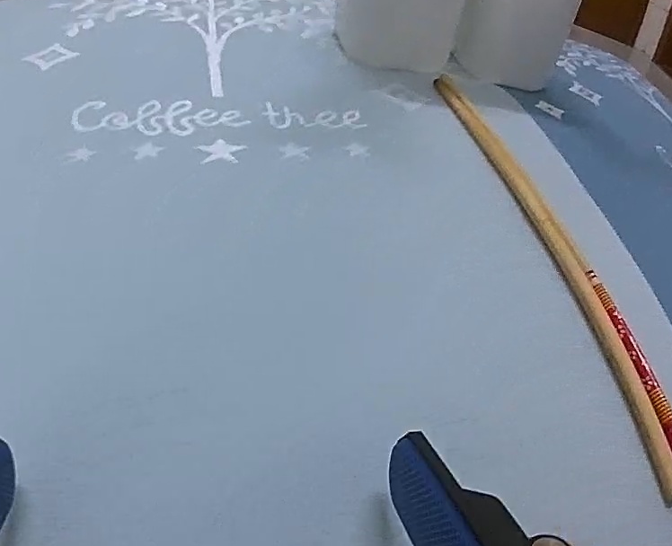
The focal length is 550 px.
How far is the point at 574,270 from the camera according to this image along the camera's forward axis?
7.87 inches

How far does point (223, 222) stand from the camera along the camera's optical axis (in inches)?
7.32

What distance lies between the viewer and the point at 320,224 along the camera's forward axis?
19.5cm

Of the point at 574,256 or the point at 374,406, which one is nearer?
the point at 374,406

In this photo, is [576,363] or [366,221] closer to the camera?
[576,363]

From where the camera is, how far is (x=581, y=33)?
239.0 cm

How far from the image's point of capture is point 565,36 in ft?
0.996

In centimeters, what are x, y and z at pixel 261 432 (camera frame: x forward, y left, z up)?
(13.6, 1.8, -4.1)

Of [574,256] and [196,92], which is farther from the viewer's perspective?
[196,92]

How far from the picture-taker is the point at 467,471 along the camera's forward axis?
0.460ft

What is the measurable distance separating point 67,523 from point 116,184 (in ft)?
0.411

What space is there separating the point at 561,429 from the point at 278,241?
0.365ft

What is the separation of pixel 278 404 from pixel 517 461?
0.071 meters

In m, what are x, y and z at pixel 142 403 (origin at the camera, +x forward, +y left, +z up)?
(0.133, 0.049, -0.034)

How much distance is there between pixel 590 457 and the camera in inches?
5.94

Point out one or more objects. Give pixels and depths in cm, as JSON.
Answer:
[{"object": "light blue mat", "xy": [111, 308], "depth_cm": 15.1}]

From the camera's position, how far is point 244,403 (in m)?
0.140

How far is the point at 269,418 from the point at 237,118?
0.143 m
